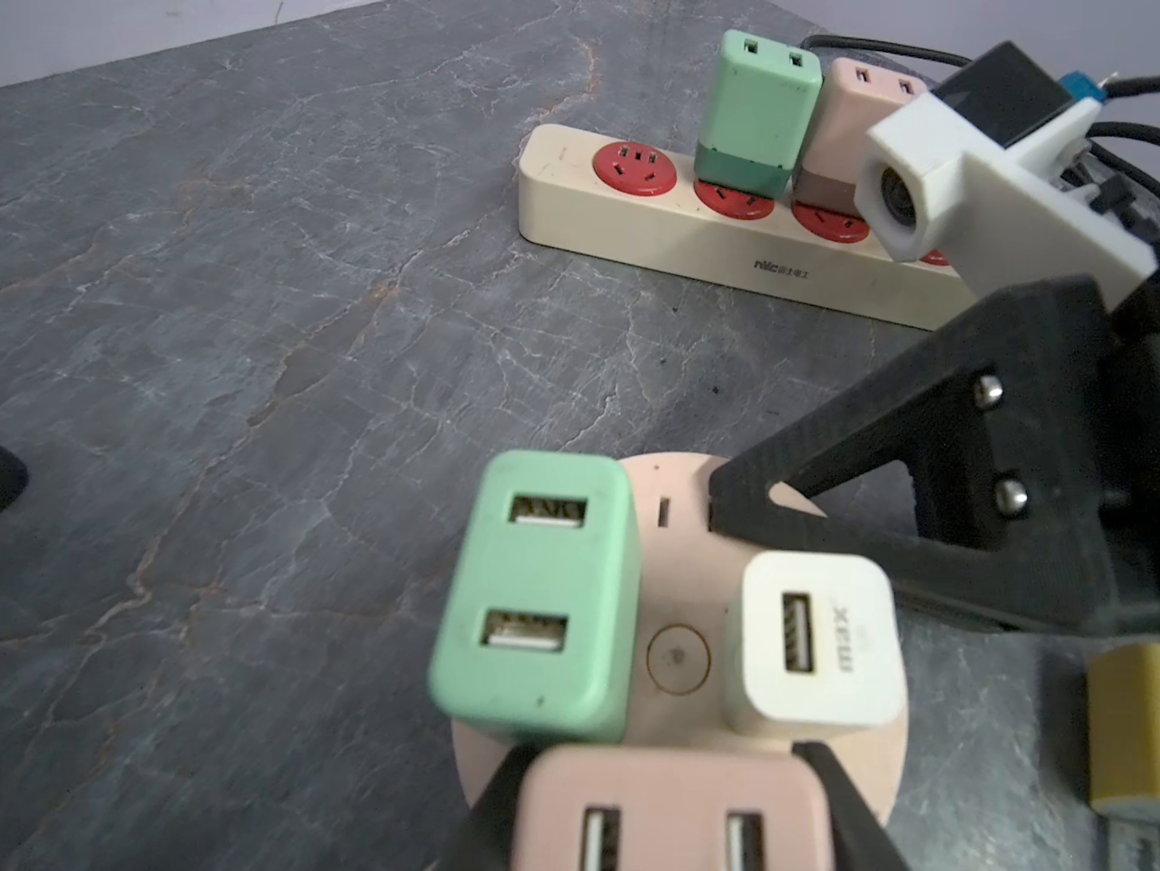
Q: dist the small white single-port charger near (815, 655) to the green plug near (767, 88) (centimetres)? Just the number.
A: 20.4
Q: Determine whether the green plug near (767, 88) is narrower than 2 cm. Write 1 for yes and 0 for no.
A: 0
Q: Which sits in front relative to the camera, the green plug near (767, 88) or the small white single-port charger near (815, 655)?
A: small white single-port charger
